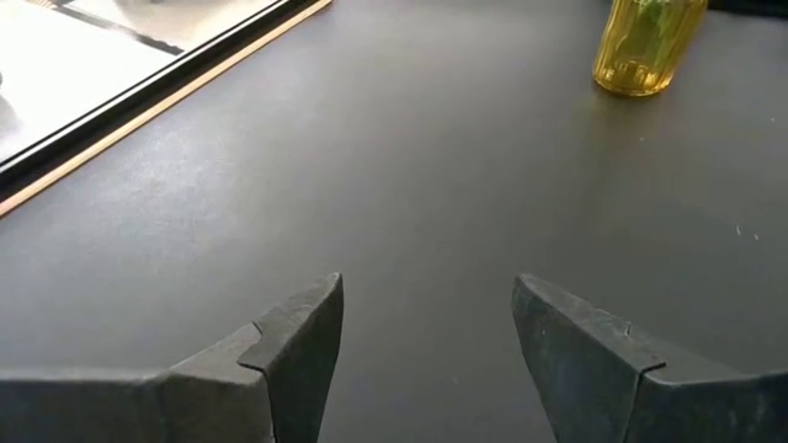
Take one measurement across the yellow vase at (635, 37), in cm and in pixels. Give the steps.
True size ≈ 5.9 cm
Edge pixels: (606, 28), (682, 53)
Size in pixels = √((682 − 606)² + (53 − 28)²) = 80 px
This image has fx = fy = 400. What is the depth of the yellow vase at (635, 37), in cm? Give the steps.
Depth = focal length × true size / size in pixels = 400 × 5.9 / 80 = 29.5 cm
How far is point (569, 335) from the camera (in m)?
0.077
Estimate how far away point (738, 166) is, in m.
0.271
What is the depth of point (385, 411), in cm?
19.6
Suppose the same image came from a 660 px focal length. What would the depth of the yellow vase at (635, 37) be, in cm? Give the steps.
Depth = focal length × true size / size in pixels = 660 × 5.9 / 80 = 48.7 cm
